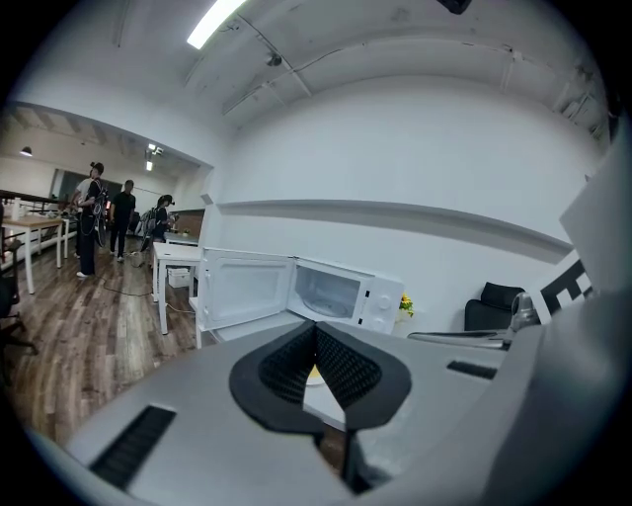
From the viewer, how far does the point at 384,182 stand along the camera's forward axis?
100.8 centimetres

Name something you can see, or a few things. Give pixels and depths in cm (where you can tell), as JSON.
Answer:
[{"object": "strip light", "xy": [211, 18]}, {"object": "white table", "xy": [177, 253], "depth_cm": 120.4}, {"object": "grey counter", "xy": [246, 328], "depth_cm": 44.2}, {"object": "black chair", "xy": [492, 300]}, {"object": "microwave", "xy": [348, 294], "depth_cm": 78.5}]

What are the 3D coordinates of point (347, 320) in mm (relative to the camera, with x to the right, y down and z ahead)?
(126, 279, 559)

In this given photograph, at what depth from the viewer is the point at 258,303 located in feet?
1.686

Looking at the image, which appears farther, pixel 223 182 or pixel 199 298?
pixel 223 182

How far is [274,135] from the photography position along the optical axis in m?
1.674

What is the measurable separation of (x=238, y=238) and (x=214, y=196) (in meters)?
1.016

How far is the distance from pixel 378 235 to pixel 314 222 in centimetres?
62.1

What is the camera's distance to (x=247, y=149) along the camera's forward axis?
1.949 metres

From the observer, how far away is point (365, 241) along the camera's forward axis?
1.206 metres

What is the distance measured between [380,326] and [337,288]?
40.7cm

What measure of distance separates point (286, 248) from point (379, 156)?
1.238 m

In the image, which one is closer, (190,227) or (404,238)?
(404,238)

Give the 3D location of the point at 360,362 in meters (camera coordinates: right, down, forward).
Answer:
(0.023, 0.057, 0.065)

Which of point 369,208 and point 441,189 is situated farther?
point 369,208

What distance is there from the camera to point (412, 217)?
1.042 meters

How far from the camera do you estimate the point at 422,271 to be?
0.974 meters

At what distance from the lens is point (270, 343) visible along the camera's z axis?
0.076 meters
